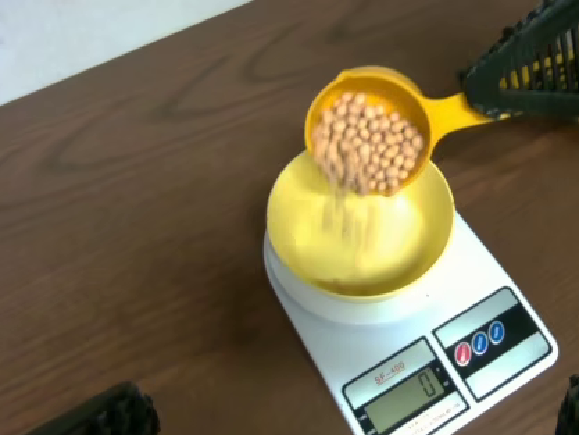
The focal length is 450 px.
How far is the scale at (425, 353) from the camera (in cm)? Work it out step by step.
Actual span: about 15.1 cm
Opposite edges: (315, 363), (494, 258)
Apparent span = sqrt((494 - 315)^2 + (363 - 258)^2) = 208 px
Depth = focal length * actual span / apparent span = 450 * 15.1 / 208 = 32.7 cm
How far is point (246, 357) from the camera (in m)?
0.328
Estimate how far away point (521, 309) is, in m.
0.323
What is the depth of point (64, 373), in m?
0.325
